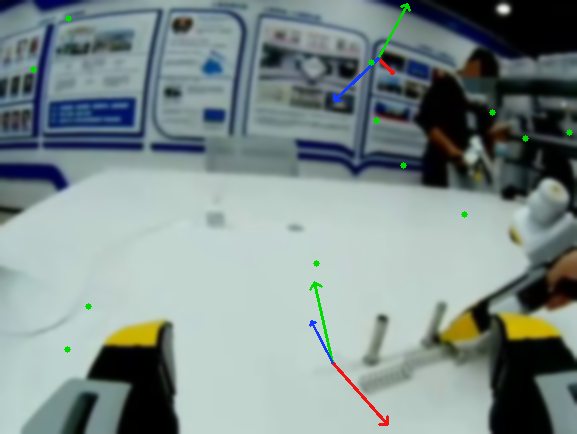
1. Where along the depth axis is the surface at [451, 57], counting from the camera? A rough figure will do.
About 2.1 m
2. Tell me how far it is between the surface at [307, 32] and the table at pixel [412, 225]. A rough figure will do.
About 2.0 m
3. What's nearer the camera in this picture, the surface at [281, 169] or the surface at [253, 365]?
The surface at [253, 365]
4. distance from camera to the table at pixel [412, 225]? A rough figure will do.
About 0.7 m
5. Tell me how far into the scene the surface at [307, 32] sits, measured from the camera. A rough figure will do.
About 1.9 m
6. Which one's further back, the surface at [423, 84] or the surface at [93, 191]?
The surface at [423, 84]
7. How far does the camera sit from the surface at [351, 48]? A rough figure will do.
About 2.0 m
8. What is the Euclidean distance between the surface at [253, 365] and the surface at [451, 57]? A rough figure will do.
About 3.0 m
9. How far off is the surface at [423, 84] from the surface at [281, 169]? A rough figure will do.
About 1.9 m
